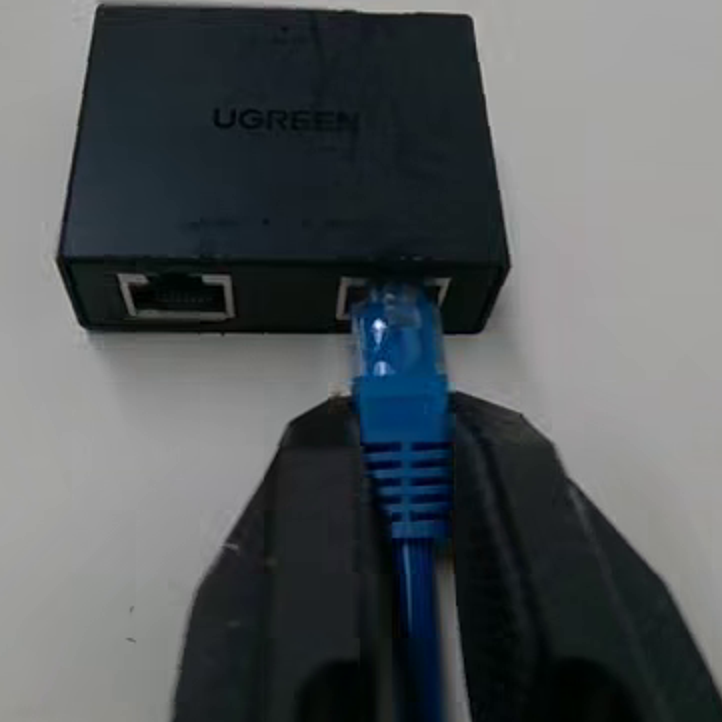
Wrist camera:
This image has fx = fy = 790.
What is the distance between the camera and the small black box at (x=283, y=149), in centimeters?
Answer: 10.7 centimeters
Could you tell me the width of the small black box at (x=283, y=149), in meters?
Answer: 0.058 meters
